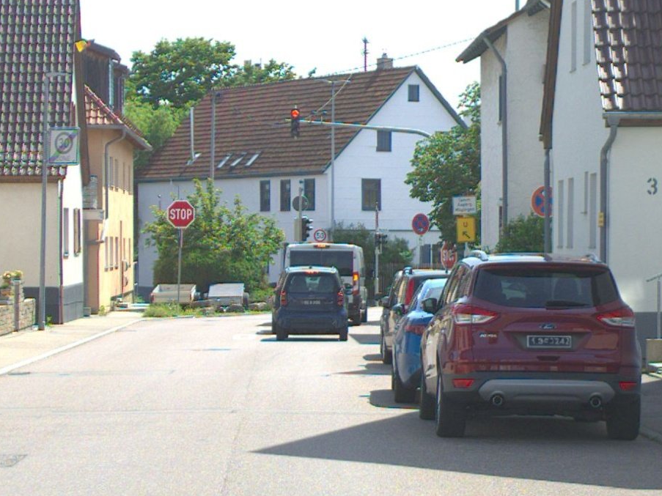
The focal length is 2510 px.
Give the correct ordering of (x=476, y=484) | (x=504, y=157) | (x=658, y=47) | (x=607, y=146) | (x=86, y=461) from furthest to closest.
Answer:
(x=504, y=157)
(x=607, y=146)
(x=658, y=47)
(x=86, y=461)
(x=476, y=484)

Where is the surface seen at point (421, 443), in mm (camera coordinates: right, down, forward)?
(786, 1687, 21750)

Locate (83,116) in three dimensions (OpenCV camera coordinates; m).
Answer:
(-6.66, -3.53, 67.49)

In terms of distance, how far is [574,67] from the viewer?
147ft

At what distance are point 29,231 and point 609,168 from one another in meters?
29.1

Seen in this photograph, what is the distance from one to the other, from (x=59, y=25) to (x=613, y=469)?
51.7 meters

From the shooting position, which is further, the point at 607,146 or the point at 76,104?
the point at 76,104

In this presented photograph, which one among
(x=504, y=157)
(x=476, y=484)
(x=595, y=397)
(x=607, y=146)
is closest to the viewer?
(x=476, y=484)

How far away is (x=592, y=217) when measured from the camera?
42989 mm

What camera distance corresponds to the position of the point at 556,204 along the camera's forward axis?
46.6 m

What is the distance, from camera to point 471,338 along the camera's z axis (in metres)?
22.4

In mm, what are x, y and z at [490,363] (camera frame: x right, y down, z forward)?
(1403, 1004, 22053)

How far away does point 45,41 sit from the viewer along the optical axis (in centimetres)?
6906

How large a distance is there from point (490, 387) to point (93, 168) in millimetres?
48645

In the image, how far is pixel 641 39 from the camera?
3800 cm

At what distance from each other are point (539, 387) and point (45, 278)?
45.5 metres

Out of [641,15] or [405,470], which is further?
[641,15]

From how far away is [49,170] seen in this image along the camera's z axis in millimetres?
66286

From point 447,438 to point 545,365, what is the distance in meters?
1.15

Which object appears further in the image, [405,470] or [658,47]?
[658,47]

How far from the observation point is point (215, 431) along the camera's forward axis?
23051 mm

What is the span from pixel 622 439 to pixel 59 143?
4529 centimetres

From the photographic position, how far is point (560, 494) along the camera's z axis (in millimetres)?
17163
